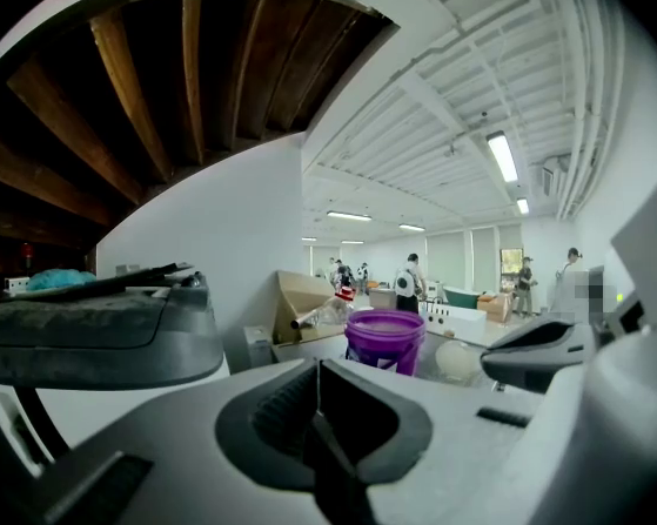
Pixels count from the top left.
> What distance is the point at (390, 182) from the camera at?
Roughly 2893 mm from the viewpoint.
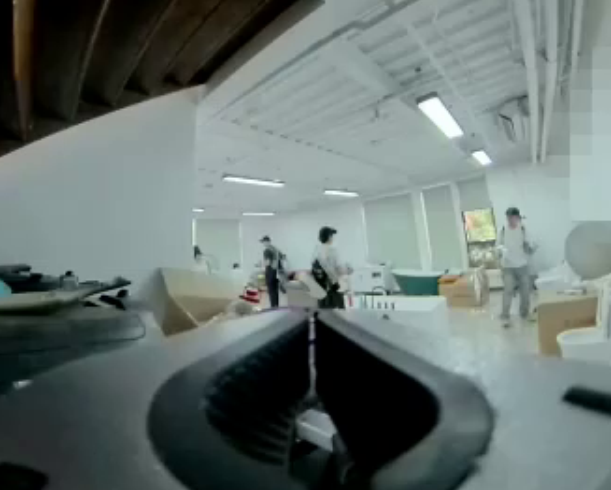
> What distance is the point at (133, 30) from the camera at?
Roughly 822 mm from the viewpoint.
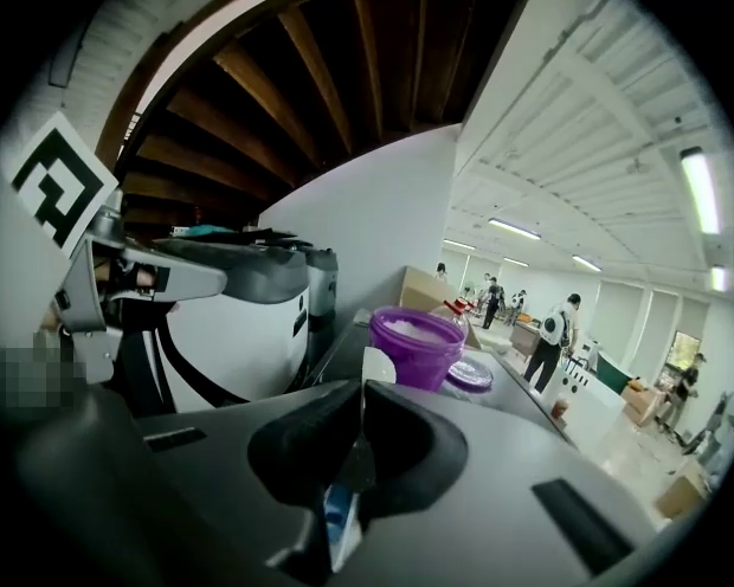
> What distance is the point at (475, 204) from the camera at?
Roughly 2820 mm from the viewpoint.
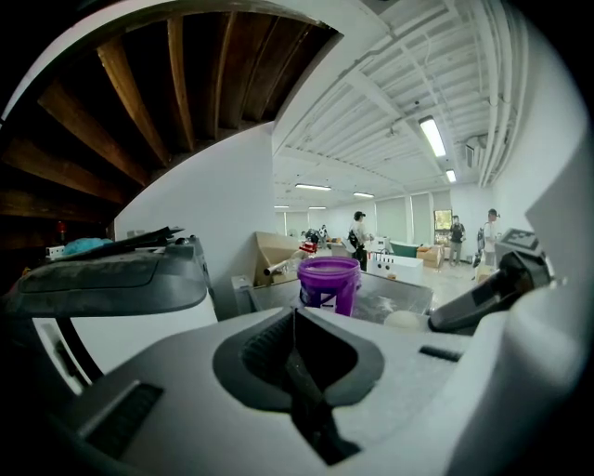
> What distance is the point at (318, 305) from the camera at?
Roughly 306 mm from the viewpoint.
